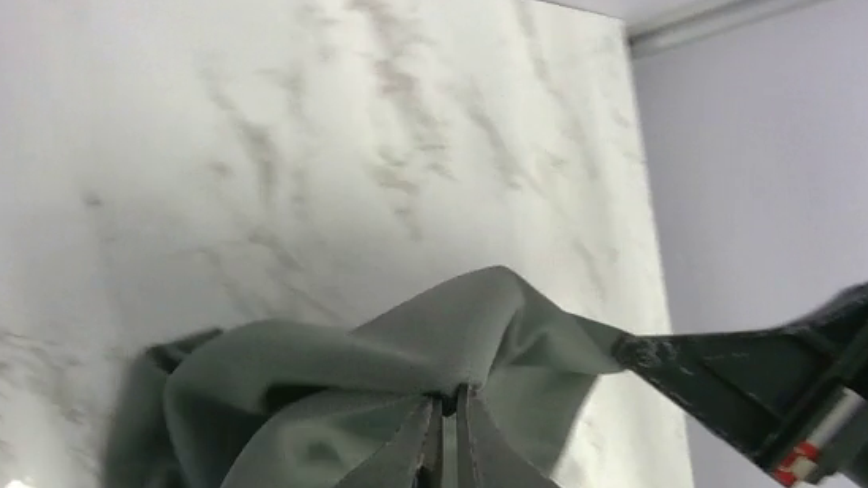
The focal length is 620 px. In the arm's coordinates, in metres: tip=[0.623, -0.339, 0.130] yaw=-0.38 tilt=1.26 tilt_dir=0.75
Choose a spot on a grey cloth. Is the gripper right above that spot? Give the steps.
Grey cloth: at (246, 417)
Going straight down, the gripper lands at: (334, 410)
Error right in the image: about 0.003 m
Error up in the image: about -0.001 m
Image right, in the arm's axes = (cos(yaw), sin(yaw)) = (cos(-0.38), sin(-0.38)) = (0.929, -0.371)
Image up, in the arm's axes = (-sin(yaw), cos(yaw)) = (0.371, 0.929)
Move = error right * image right + error up * image up = 0.003 * (0.929, -0.371) + (-0.001) * (0.371, 0.929) = (0.002, -0.002) m
Target = tip + move = (0.623, -0.339) + (0.002, -0.002) = (0.625, -0.341) m
Distance to move = sqrt(0.002^2 + (-0.002)^2) = 0.003 m
Lined up (within 0.02 m)? 0.003 < 0.02, so yes
